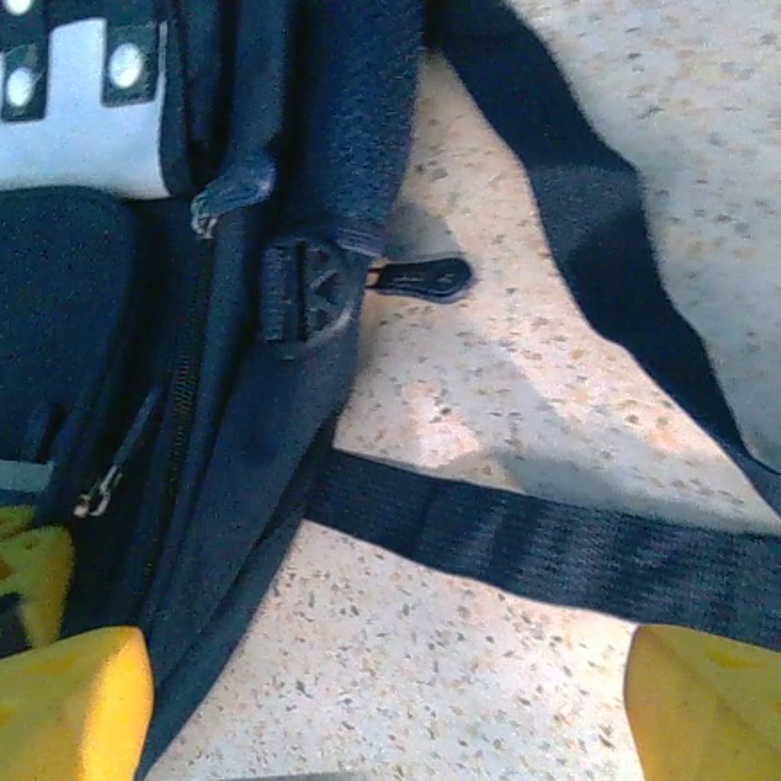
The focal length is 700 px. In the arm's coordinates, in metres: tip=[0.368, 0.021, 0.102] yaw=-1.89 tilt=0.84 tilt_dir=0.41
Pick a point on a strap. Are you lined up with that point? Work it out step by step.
Strap: at (571, 538)
Going straight down, the gripper lands at: (611, 587)
Offset right in the picture: about -0.009 m
Offset up in the picture: about 0.011 m
Picture right, in the arm's axes = (cos(yaw), sin(yaw)) = (cos(-1.89), sin(-1.89)) = (-0.314, -0.949)
Picture up, in the arm's axes = (-sin(yaw), cos(yaw)) = (0.949, -0.314)
Move = offset right * picture right + offset up * picture up = -0.009 * (-0.314, -0.949) + 0.011 * (0.949, -0.314) = (0.013, 0.005) m
New position = tip + move = (0.368, 0.021) + (0.013, 0.005) = (0.381, 0.026) m
Length of the move = sqrt(0.013^2 + 0.005^2) = 0.014 m
Lined up (within 0.02 m)? 0.014 < 0.02, so yes
